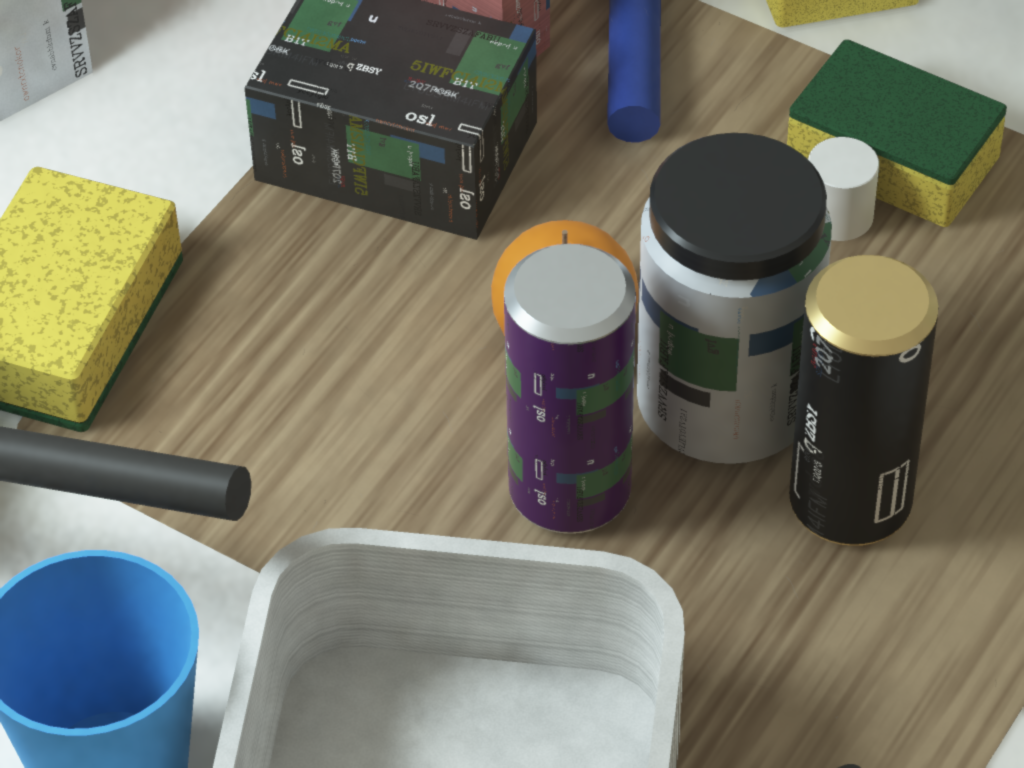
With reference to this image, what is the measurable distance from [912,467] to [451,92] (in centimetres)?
28.1

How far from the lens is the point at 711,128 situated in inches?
60.54

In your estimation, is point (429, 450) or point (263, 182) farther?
point (263, 182)

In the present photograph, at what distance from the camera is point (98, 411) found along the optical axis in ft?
4.694

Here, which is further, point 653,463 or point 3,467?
point 653,463

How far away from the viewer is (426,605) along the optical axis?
1317 millimetres

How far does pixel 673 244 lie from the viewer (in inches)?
51.76

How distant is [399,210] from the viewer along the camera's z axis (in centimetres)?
149.7

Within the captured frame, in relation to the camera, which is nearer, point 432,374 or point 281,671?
point 281,671

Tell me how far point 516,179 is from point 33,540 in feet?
0.966

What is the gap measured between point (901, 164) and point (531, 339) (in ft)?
0.879

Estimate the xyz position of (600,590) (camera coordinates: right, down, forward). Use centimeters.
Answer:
(3.5, 8.3, 129.3)

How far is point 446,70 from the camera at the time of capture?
1476mm

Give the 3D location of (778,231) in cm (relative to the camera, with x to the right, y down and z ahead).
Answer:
(10.8, -6.2, 131.3)

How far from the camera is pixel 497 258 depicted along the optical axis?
4.878 ft

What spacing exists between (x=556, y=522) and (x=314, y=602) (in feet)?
0.394

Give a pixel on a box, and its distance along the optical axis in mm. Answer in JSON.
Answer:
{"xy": [394, 108], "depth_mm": 1461}

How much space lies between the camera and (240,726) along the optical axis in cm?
123.5
